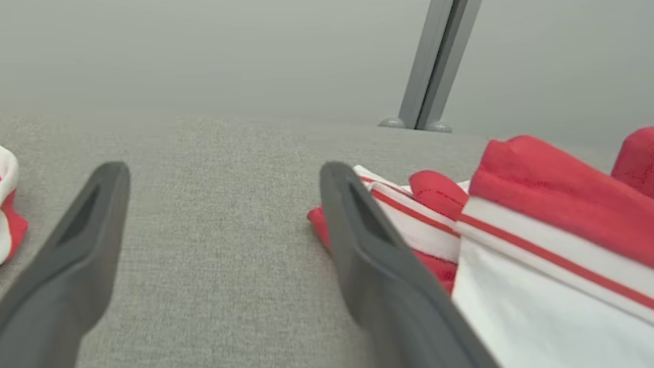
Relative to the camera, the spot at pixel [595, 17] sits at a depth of 688 millimeters.
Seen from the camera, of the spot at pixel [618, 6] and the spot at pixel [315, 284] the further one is the spot at pixel [618, 6].
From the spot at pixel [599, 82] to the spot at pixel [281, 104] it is 437 millimeters.
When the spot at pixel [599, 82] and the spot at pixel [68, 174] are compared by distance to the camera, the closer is the spot at pixel [68, 174].
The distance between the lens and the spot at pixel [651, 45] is 716 millimeters.
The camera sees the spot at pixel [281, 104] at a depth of 705 millimeters.
